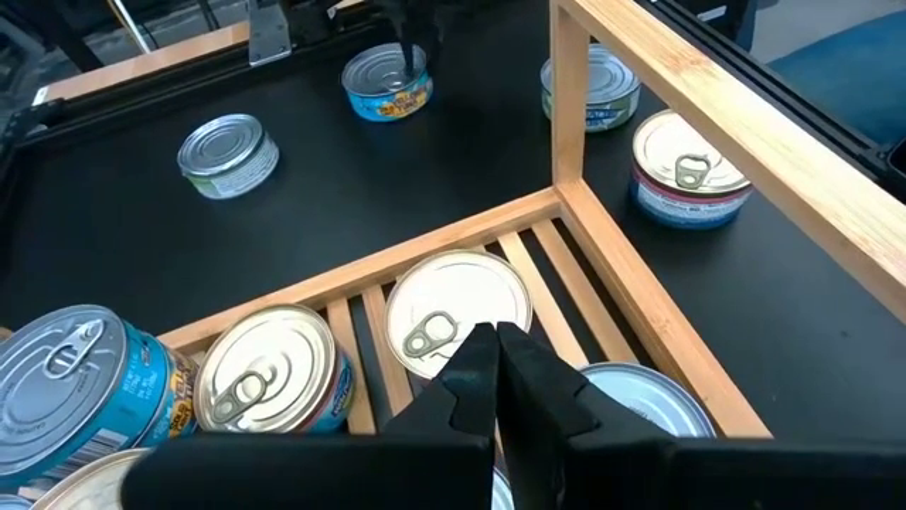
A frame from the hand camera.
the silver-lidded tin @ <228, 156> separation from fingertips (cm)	38
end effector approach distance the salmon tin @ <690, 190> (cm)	19
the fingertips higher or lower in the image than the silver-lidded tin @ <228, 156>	lower
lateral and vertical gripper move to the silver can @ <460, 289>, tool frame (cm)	left by 1, down by 5
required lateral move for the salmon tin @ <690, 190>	right
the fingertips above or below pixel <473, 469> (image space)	above
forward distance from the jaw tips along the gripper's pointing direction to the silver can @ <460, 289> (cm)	15
